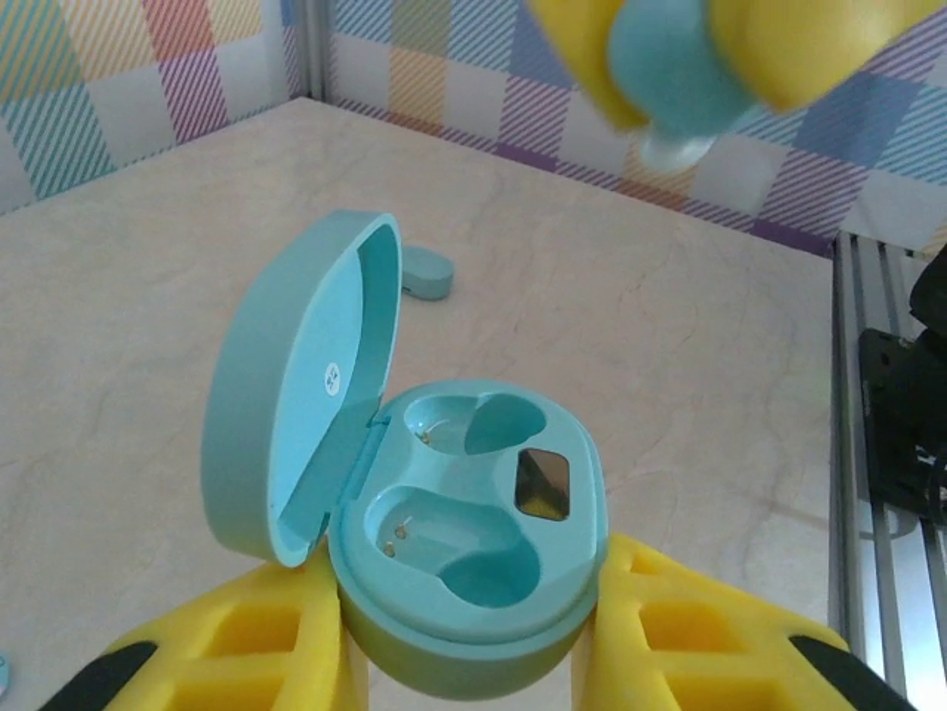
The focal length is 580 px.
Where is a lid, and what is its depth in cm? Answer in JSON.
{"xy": [311, 376], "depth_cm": 9.1}
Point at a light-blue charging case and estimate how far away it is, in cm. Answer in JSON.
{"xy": [422, 504], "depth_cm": 8.6}
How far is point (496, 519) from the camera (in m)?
0.084
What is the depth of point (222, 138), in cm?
68.5
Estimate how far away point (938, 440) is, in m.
0.409
